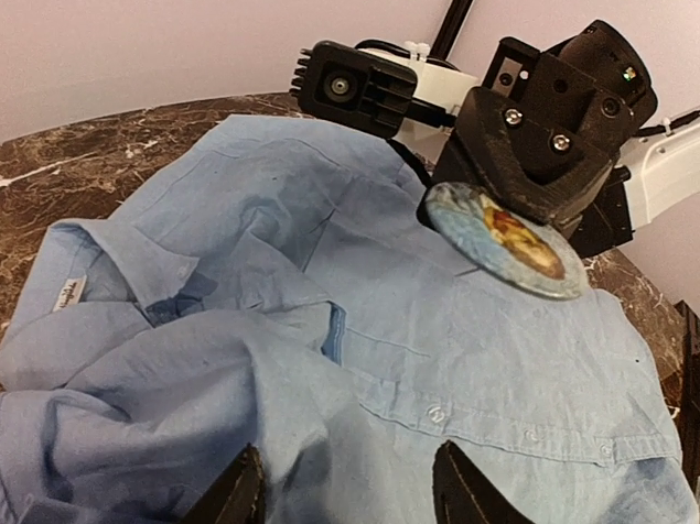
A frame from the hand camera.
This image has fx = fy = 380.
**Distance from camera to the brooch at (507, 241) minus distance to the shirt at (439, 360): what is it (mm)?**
-193 mm

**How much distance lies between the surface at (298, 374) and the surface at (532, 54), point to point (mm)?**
161 mm

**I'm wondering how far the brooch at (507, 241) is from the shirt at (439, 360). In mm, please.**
210 mm

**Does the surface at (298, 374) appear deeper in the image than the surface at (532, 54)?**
no

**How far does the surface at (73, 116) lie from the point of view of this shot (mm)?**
351 mm

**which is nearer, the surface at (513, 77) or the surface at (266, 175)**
the surface at (513, 77)

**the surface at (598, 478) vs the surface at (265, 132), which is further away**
the surface at (265, 132)

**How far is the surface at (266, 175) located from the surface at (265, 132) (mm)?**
110 mm

